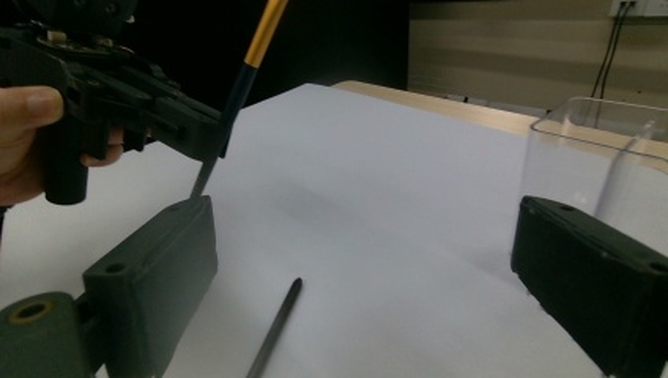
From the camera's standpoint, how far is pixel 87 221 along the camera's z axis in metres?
0.37

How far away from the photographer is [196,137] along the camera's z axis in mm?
176

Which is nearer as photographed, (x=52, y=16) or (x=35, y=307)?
(x=35, y=307)

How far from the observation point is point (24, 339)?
40 millimetres

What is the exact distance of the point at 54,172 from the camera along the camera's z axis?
22.1 centimetres

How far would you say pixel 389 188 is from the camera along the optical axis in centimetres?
33.8

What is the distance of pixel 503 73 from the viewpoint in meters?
1.44

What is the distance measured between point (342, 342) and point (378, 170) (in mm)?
200

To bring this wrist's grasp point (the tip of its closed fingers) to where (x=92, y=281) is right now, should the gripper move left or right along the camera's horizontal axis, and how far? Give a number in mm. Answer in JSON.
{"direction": "left", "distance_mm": 44}

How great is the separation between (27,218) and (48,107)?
1.041 feet

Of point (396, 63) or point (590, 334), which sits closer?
point (590, 334)

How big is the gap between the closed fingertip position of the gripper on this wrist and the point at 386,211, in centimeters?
20.0

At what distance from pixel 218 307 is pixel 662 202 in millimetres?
281

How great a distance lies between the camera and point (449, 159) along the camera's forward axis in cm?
36.5

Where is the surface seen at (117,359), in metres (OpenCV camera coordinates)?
(-0.034, 0.027, 0.053)

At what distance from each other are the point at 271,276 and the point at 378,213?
4.29 inches

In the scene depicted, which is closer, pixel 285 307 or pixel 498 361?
pixel 498 361

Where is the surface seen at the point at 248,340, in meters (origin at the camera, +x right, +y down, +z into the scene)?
(-0.054, 0.097, 0.217)

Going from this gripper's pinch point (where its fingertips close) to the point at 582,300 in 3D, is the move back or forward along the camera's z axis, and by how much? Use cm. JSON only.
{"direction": "back", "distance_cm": 4.3}

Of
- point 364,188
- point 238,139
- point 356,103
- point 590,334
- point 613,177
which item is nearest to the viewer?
point 590,334

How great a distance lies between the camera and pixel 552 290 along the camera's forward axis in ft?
0.26

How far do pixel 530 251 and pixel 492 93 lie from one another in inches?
64.43

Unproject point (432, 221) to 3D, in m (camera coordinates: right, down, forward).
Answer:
(0.083, 0.028, 0.288)

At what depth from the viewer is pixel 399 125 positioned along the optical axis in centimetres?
45.5

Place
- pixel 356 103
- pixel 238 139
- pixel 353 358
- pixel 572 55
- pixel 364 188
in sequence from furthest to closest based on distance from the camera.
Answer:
pixel 572 55, pixel 356 103, pixel 238 139, pixel 364 188, pixel 353 358

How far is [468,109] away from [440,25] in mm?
1242

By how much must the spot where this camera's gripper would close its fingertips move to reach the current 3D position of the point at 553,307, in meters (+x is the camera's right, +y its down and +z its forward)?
(0.042, 0.021, -0.034)
